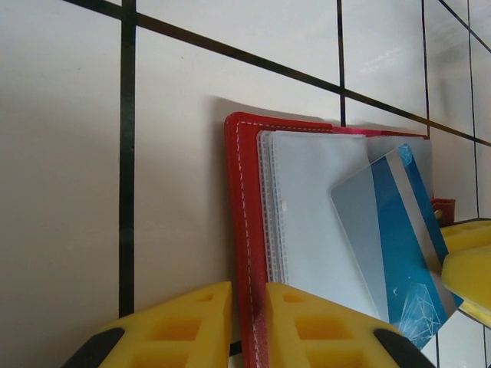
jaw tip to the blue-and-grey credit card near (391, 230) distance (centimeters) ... 7.5
